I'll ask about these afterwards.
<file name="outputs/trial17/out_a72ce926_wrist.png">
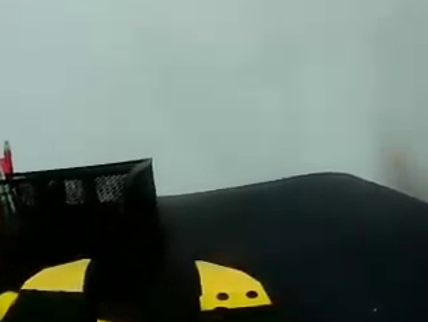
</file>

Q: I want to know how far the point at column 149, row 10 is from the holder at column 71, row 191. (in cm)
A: ~45.1 centimetres
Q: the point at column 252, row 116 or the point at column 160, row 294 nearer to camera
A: the point at column 160, row 294
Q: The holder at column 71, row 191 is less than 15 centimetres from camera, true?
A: no
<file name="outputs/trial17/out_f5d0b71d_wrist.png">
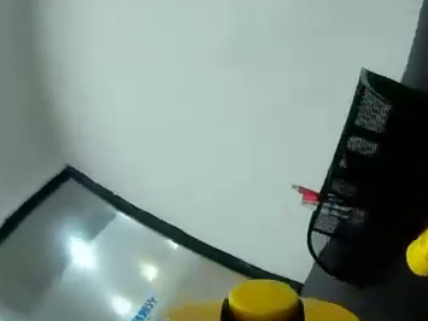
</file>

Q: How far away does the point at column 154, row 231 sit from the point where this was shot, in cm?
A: ~121.1 centimetres
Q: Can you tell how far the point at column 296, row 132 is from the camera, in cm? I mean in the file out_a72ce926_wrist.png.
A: ~59.4 centimetres
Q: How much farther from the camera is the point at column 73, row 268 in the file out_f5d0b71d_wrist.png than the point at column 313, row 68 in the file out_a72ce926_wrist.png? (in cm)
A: 43.8 centimetres
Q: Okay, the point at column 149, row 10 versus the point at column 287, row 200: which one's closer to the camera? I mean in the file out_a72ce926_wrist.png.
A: the point at column 287, row 200
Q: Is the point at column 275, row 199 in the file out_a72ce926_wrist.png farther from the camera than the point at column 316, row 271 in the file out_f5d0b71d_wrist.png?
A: no
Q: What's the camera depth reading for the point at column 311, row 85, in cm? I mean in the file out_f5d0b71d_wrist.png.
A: ~55.0 centimetres
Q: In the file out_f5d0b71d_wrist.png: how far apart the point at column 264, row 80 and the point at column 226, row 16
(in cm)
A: ~19.6 centimetres
